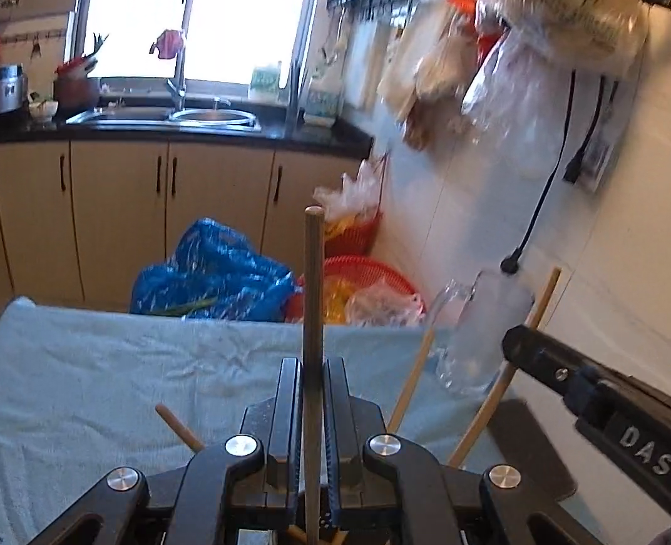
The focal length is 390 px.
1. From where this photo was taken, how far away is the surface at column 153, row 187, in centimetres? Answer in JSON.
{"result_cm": 120.2}
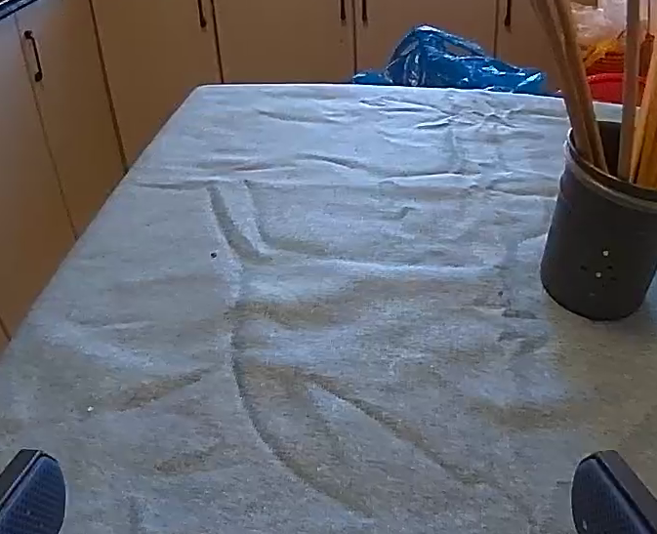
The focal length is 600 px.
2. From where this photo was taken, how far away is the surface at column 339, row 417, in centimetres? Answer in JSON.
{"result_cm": 29.9}
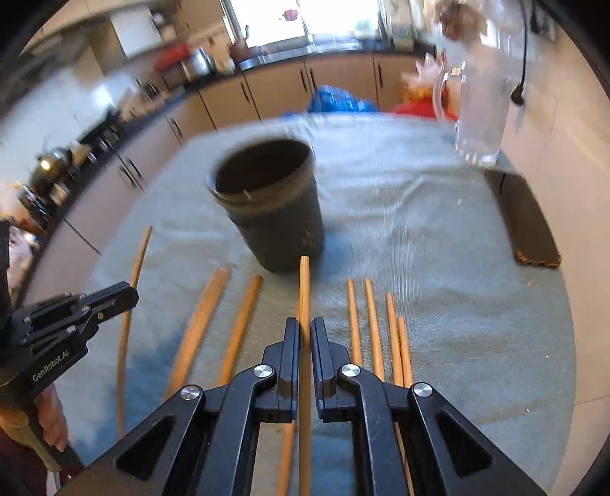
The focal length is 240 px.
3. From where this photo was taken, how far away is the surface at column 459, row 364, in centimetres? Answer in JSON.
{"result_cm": 14.0}
